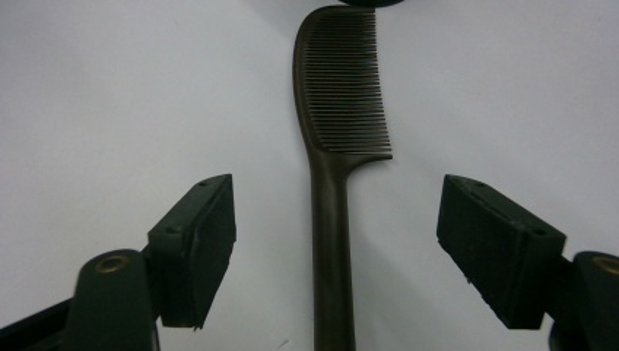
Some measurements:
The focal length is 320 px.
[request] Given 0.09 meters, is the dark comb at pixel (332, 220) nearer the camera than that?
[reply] No.
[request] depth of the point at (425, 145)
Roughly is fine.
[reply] Around 0.18 meters.
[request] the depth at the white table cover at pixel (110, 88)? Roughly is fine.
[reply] Around 0.20 meters.
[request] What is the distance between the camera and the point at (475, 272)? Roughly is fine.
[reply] Around 0.08 meters.
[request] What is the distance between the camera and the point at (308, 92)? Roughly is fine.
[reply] Around 0.19 meters.
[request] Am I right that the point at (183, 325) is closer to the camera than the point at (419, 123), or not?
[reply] Yes.
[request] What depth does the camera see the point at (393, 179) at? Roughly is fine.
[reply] Around 0.18 meters.
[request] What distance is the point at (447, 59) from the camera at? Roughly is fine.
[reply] Around 0.19 meters.
